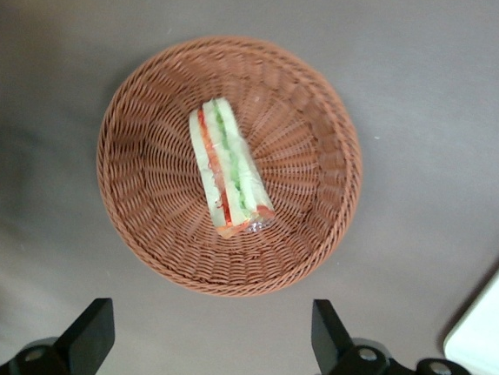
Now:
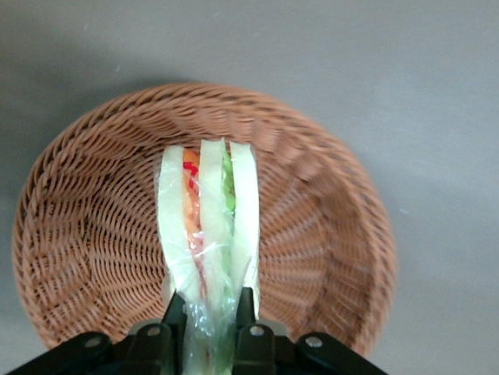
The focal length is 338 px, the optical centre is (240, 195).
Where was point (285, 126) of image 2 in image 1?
[284, 64]
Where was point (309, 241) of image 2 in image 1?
[304, 158]
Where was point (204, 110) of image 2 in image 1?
[229, 54]
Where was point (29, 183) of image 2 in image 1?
[111, 106]
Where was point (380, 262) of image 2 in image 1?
[350, 164]
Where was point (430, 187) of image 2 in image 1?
[397, 119]
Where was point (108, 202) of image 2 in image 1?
[160, 127]
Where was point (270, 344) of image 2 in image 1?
on the gripper
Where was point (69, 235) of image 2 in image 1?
[132, 153]
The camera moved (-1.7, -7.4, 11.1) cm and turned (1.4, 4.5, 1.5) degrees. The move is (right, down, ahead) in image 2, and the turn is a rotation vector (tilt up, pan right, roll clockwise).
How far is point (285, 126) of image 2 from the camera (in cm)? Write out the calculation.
Same point in image 1: (284, 64)
Lens distortion: small
With the camera's turn undone = (284, 64) rotated by (-1.4, -4.5, -1.5) degrees = (254, 74)
Disparity in y = 74 - 126 = -52 px
Pixels from centre = 74 - 195 = -121 px
Depth = (focal length × move down - pixels from centre × move ahead) / disparity = (338 × (-7.4) - (-121) × 11.1) / (-52) = (-2501.2 - (-1343.1)) / (-52) = -1158.1 / (-52) = 22.3 cm
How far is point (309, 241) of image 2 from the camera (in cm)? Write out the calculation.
Same point in image 1: (304, 158)
Lens distortion: small
With the camera's turn undone = (304, 158) rotated by (-1.4, -4.5, -1.5) degrees = (276, 165)
Disparity in y = 165 - 241 = -76 px
Pixels from centre = 165 - 195 = -30 px
Depth = (focal length × move down - pixels from centre × move ahead) / disparity = (338 × (-7.4) - (-30) × 11.1) / (-76) = (-2501.2 - (-333)) / (-76) = -2168.2 / (-76) = 28.5 cm
